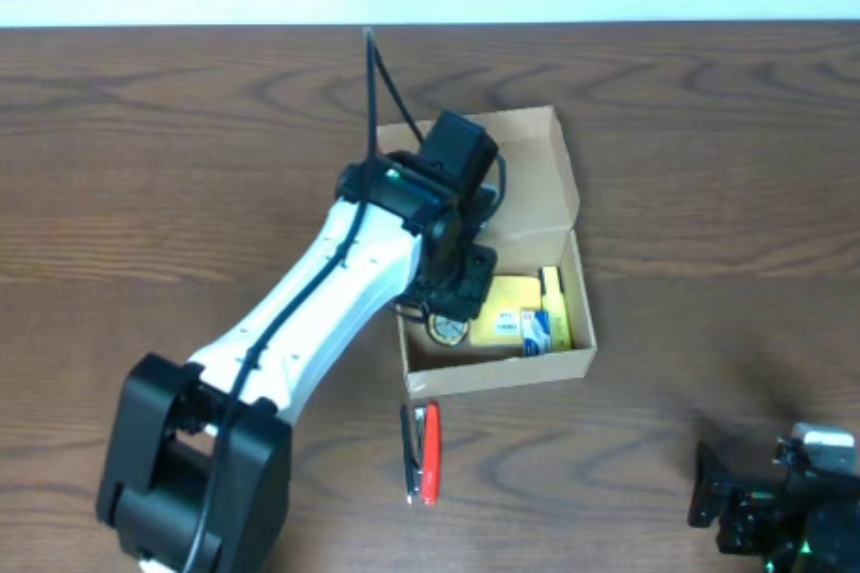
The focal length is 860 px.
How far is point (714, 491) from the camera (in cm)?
72.7
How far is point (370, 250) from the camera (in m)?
0.550
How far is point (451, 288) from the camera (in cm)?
74.7
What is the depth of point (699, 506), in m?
0.739
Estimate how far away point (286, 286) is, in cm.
52.0
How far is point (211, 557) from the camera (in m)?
0.476
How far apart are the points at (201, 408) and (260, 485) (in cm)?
6.1
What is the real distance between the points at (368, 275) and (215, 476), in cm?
15.9
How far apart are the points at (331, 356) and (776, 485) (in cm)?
41.1
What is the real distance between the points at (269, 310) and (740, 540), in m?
0.461
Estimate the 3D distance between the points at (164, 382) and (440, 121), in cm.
31.2
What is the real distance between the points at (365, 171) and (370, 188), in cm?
1.7
